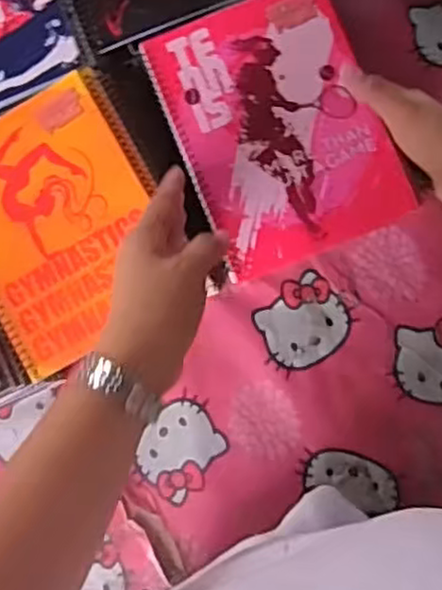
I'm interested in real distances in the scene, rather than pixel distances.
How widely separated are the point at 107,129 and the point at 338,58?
18.7cm

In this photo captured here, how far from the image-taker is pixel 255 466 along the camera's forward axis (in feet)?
2.114

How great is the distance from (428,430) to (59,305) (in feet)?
1.097

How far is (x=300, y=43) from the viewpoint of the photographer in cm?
52.2

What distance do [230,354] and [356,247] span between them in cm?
14.9

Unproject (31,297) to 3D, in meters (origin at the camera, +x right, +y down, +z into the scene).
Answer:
(-0.147, 0.000, 0.549)

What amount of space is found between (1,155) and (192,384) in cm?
26.1

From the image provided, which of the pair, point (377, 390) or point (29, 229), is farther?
point (377, 390)

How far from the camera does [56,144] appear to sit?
1.793 ft

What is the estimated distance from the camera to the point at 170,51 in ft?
1.709

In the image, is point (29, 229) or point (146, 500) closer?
point (29, 229)

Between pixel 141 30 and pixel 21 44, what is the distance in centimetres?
9.9

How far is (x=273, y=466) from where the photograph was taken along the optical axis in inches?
25.33

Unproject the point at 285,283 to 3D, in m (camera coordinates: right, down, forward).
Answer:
(0.058, -0.013, 0.646)

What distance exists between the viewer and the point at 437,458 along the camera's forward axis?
2.077 feet

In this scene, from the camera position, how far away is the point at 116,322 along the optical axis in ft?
1.352

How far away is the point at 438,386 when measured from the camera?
2.078 feet

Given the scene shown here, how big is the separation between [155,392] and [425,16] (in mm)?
442

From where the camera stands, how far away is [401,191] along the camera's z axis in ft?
1.728

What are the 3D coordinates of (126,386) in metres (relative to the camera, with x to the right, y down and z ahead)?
(-0.052, 0.048, 0.395)
